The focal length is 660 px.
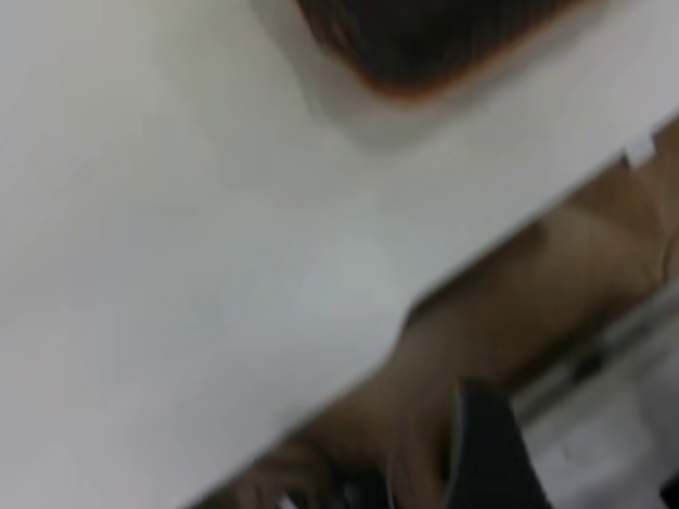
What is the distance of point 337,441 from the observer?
4.075 ft

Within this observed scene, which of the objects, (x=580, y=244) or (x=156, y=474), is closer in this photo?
(x=156, y=474)

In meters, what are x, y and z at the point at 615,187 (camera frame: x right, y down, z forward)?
(0.545, -0.133, 1.316)

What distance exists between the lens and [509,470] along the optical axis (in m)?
0.090

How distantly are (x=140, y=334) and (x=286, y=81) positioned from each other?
0.216 metres

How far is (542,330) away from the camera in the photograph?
4.172 feet

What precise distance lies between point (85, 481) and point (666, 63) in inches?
20.56

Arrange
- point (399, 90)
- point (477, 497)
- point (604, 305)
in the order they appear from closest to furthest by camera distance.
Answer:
point (477, 497), point (399, 90), point (604, 305)

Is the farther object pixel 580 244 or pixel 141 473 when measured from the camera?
pixel 580 244

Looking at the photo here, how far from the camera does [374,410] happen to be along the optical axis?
1.254 meters

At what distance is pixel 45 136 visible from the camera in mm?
500

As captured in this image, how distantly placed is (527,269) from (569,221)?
0.127 meters

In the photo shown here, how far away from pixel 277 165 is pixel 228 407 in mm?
179

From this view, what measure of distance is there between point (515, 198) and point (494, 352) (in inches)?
32.38

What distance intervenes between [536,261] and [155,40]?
3.150ft

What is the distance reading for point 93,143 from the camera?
0.500m

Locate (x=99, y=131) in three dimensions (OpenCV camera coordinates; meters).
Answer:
(-0.178, -0.091, 0.501)

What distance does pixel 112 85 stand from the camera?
1.667ft

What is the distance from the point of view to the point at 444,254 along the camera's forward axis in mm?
486

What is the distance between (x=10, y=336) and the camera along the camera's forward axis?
47.2cm

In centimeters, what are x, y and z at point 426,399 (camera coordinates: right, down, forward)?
(16.5, 27.6, 125.4)

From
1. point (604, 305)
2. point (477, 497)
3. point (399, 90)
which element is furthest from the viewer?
point (604, 305)

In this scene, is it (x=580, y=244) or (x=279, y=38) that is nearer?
(x=279, y=38)
